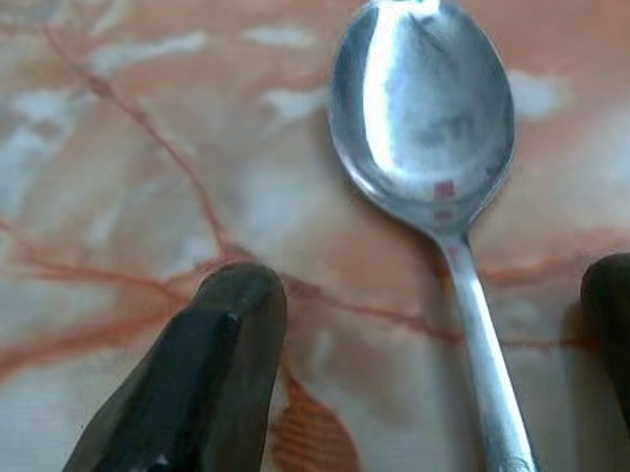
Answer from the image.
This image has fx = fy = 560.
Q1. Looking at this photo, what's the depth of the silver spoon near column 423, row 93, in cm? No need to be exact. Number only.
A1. 12

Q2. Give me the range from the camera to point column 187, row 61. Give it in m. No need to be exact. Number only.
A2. 0.16

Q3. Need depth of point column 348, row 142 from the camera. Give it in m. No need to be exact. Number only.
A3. 0.12

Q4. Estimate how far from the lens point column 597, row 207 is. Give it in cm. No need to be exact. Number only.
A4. 11

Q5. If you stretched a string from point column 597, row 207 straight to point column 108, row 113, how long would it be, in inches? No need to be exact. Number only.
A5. 5

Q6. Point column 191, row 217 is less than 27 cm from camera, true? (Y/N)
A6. Y.

